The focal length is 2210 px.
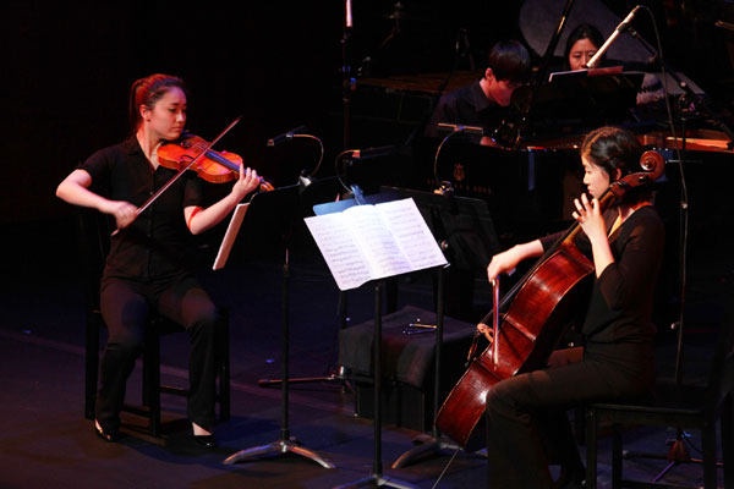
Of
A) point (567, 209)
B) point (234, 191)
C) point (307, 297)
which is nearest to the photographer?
point (234, 191)

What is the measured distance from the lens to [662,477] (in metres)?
8.19

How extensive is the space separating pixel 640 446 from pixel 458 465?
818 millimetres

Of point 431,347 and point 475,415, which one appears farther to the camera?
point 431,347

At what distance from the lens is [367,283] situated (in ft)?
24.4

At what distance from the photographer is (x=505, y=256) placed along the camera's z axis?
773 cm

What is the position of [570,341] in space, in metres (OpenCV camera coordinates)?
(0.87, 0.42, 9.51)

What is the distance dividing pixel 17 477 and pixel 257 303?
16.5 ft

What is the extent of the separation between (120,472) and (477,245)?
5.43ft

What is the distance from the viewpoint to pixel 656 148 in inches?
442

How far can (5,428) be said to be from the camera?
30.4 ft

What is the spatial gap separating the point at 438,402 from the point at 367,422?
71 centimetres

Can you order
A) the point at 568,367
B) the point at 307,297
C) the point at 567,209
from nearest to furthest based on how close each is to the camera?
the point at 568,367
the point at 567,209
the point at 307,297

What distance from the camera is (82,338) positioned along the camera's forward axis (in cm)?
1187

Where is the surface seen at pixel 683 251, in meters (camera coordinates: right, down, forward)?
(1.34, 0.03, 9.37)

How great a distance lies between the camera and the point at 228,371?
9.52 meters

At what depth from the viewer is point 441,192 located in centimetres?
883

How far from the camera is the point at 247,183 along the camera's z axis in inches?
341

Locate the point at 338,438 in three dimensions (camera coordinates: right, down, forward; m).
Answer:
(-0.12, 0.80, 9.19)

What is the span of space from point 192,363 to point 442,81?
838 centimetres

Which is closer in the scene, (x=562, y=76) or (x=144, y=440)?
(x=144, y=440)

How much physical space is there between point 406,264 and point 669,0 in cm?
562

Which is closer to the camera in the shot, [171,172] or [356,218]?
[356,218]
